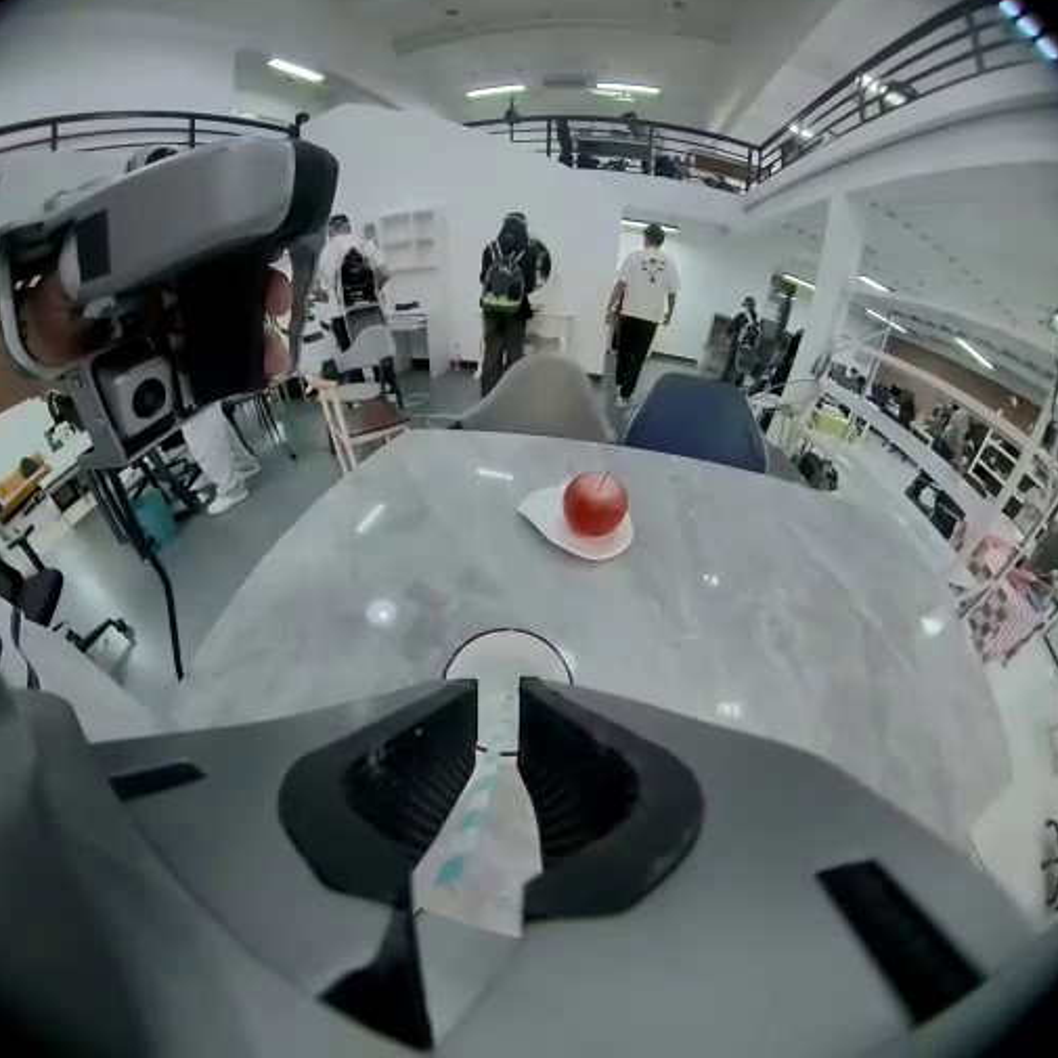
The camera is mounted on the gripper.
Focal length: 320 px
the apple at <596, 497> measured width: 7.5 centimeters
